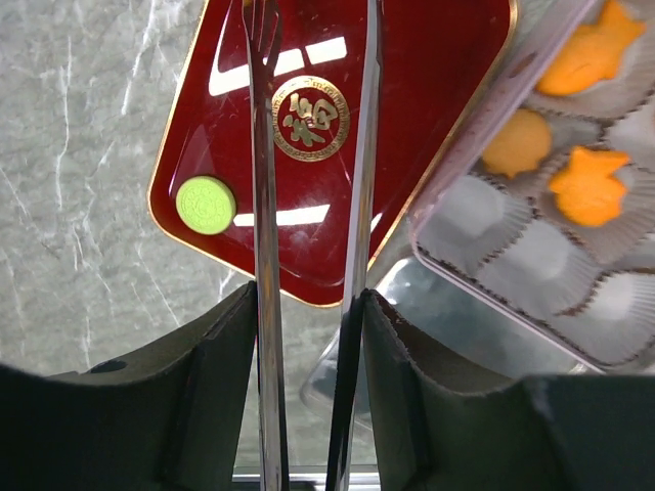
estimated depth of the orange cookie seen at (590, 194): 0.24 metres
true width of the orange cookie seen at (590, 194): 0.04 metres
3D dist the orange cookie seen at (590, 194) to the red tray seen at (444, 45): 0.12 metres
